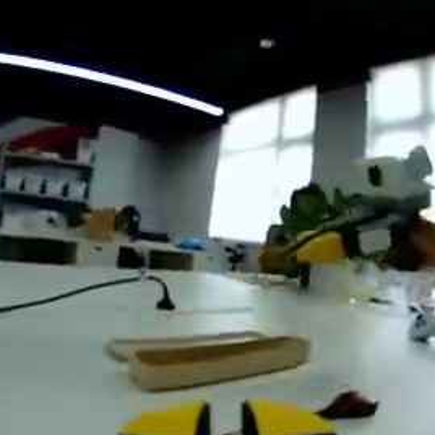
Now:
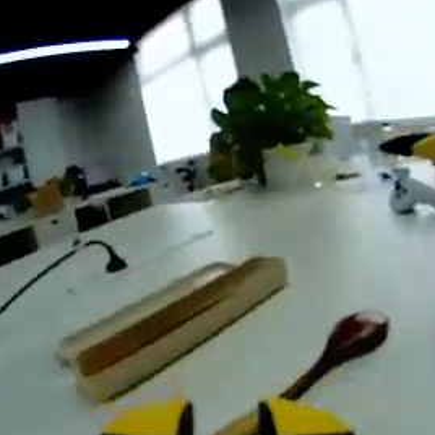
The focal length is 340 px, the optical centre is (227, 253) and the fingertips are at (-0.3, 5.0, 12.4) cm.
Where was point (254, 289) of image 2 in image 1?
[279, 356]
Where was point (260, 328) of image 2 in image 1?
[278, 384]
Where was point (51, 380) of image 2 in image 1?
[98, 365]
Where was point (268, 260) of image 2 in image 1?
[296, 340]
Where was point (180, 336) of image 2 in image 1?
[219, 368]
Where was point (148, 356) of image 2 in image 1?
[192, 371]
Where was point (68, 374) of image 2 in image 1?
[119, 363]
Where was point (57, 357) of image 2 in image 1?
[108, 350]
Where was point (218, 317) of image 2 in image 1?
[246, 366]
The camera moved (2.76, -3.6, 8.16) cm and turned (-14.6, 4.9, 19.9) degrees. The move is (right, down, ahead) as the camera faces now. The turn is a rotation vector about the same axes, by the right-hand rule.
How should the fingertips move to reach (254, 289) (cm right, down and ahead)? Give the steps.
Same point in image 1: (279, 356)
Lens distortion: too large to triangulate
Depth ≈ 32.5 cm
Right of the camera = (x - centre x) × depth / focal length = (254 - 227) × 32.5 / 340 = 2.6 cm
Down from the camera = (y - centre y) × depth / focal length = (289 - 253) × 32.5 / 340 = 3.4 cm
Offset = (right, down, depth) - fingertips = (2.6, 3.4, 32.5) - (-0.3, 5.0, 12.4) = (2.9, -1.6, 20.1) cm
Between the fingers? no
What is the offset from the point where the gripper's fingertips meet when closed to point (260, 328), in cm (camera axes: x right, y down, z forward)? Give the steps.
Same point in image 1: (278, 384)
Lens distortion: too large to triangulate
Depth ≈ 28.7 cm
Right of the camera ≈ 2.9 cm
Down from the camera ≈ 6.5 cm
Offset = (right, down, depth) - fingertips = (2.9, 6.5, 28.7) - (-0.3, 5.0, 12.4) = (3.2, 1.5, 16.3) cm
Between the fingers? no
